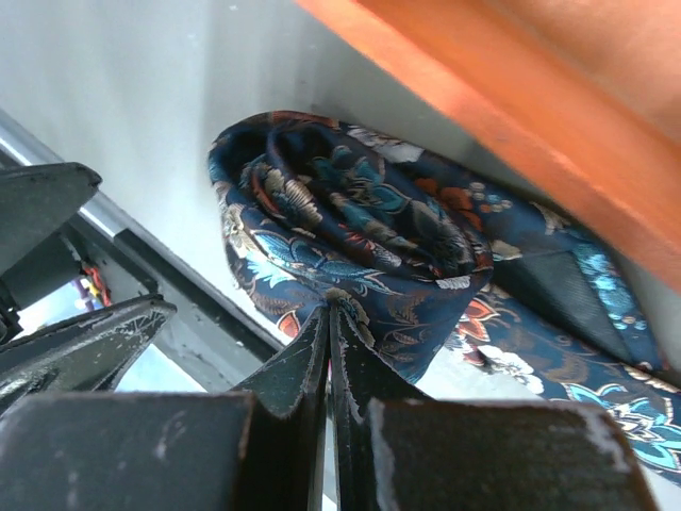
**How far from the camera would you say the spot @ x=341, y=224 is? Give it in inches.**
~4.7 inches

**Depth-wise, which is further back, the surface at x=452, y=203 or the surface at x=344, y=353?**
The surface at x=452, y=203

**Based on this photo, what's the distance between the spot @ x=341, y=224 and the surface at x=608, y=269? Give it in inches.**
~3.0 inches

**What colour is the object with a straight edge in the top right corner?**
Orange

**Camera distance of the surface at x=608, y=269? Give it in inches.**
~4.5 inches

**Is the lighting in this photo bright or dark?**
Bright

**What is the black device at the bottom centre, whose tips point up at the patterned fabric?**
Gripper

